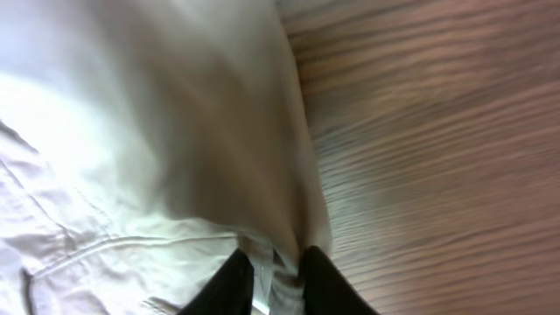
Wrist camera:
**Estimate the true distance between the fabric located at (131,131) and the point at (276,118).
(A) 83 millimeters
(B) 137 millimeters
(C) 227 millimeters**
A

**For this image, determine the depth of the point at (276,118).
(A) 315 millimeters
(B) 153 millimeters**
B

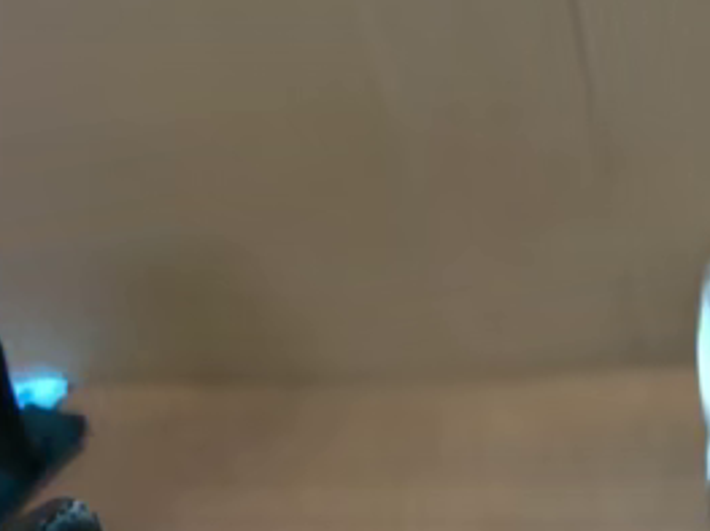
**Estimate the true distance between the brown cardboard wall located at (471,17) and the point at (28,184).
(A) 435 millimeters
(B) 88 millimeters
(C) 256 millimeters
(D) 150 millimeters**
A

**For this image, determine the depth of the brown cardboard wall located at (471,17).
(A) 1307 millimeters
(B) 867 millimeters
(C) 575 millimeters**
C

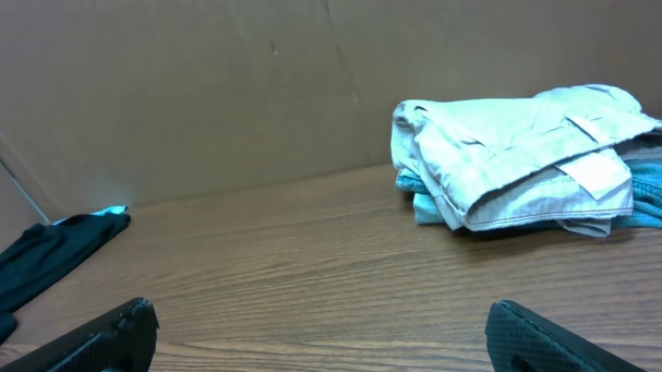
**Estimate the true distance between the point at (190,140) and the white label located at (594,172).
(A) 629 millimeters
(B) 333 millimeters**
A

**For this image, determine the depth of the white label located at (594,172).
(A) 156 millimeters
(B) 327 millimeters**
B

